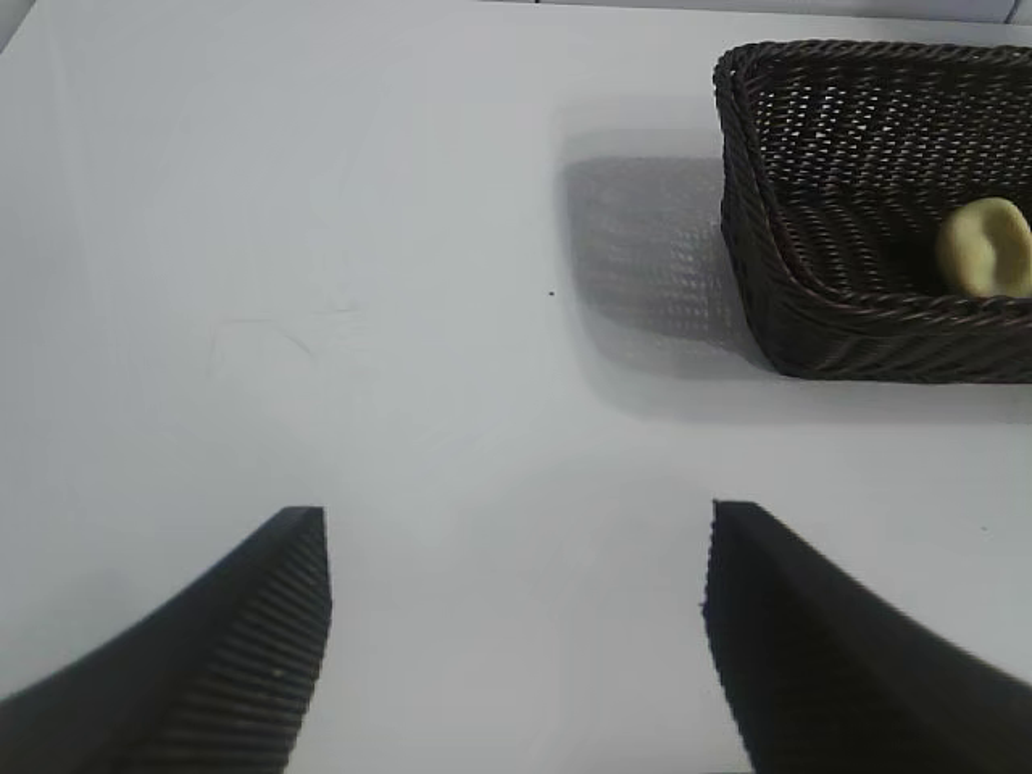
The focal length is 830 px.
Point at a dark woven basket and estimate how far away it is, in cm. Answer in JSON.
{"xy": [858, 141], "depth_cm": 49.9}
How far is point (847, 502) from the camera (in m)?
0.403
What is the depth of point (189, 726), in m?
0.070
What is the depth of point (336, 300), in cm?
45.8
